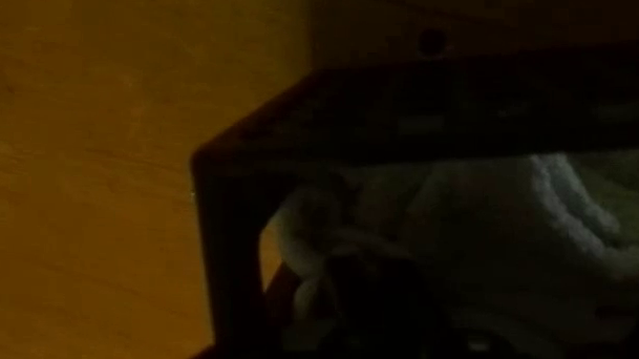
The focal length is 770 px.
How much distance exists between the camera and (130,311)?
27.9 cm

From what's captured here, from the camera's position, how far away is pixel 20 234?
27.7cm

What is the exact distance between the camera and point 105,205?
0.886ft

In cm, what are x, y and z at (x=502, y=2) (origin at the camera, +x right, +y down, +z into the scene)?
(5.3, -5.2, 23.8)

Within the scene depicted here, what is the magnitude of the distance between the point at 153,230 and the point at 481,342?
162 millimetres

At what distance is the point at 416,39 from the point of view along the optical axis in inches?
9.57

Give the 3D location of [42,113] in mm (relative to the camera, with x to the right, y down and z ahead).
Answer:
(-98, -23, 265)

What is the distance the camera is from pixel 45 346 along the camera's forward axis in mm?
287

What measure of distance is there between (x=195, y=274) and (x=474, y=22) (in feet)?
0.41

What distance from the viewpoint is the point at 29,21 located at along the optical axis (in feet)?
0.84

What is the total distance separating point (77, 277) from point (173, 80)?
8.4 centimetres

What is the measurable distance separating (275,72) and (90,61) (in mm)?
64

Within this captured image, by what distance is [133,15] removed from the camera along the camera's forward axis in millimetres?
253

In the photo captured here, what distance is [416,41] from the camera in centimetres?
24.3

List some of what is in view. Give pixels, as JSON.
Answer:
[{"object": "white towel", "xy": [590, 244]}]
